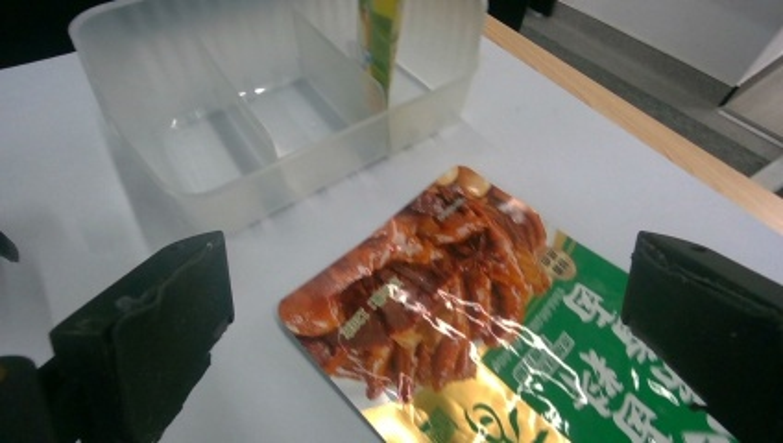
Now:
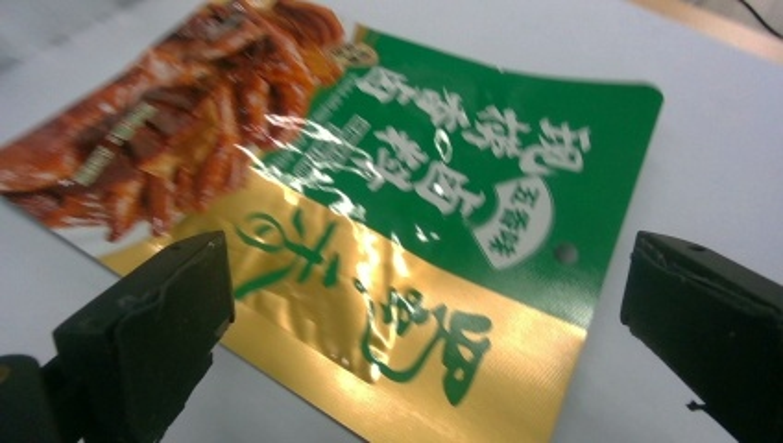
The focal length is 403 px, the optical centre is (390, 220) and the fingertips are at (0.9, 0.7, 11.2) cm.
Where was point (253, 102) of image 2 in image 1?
[481, 298]
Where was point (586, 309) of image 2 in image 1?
out of view
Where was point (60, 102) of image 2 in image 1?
[327, 254]
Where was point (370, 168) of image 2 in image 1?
[576, 388]
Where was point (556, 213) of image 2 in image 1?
out of view
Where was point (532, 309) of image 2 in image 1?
out of view
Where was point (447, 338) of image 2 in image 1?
out of view
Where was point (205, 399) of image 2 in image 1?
out of view
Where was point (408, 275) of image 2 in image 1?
out of view
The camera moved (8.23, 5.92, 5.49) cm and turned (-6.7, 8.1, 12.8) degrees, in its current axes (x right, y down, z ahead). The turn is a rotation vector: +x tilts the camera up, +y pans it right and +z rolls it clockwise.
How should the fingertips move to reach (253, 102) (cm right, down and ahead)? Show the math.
In image 1: (481, 298)
Lens distortion: small
Without the rotation = (481, 298) rotated by (6.7, -8.1, -12.8) degrees = (431, 234)
Shift in x = 431 - 253 = 178 px
Pixels from centre = 431 - 390 = 41 px
Depth = (focal length * move right - pixels from centre * move ahead) / shift = (403 * 8.23 - 41 * 5.49) / 178 = (3316.69 - 225.09) / 178 = 3091.6 / 178 = 17.4 cm
Right of the camera = (x - centre x) * depth / focal length = (253 - 390) * 17.4 / 403 = -5.9 cm
Down from the camera = (y - centre y) * depth / focal length = (102 - 220) * 17.4 / 403 = -5.1 cm
From the fingertips = (right, down, depth) - fingertips = (-5.9, -5.1, 17.4) - (0.9, 0.7, 11.2) = (-6.8, -5.8, 6.2) cm
If I closed now, would that point be between the fingertips? no
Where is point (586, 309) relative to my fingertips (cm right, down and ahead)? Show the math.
In image 1: out of view, so can't triangulate
Estimated depth ~ 12.6 cm
Right of the camera = (x - centre x) * depth / focal length = (586 - 390) * 12.6 / 403 = 6.1 cm
Down from the camera = (y - centre y) * depth / focal length = (309 - 220) * 12.6 / 403 = 2.8 cm
From the fingertips = (right, down, depth) - fingertips = (6.1, 2.8, 12.6) - (0.9, 0.7, 11.2) = (5.2, 2.1, 1.4) cm
If I closed now, would that point be between the fingertips? no
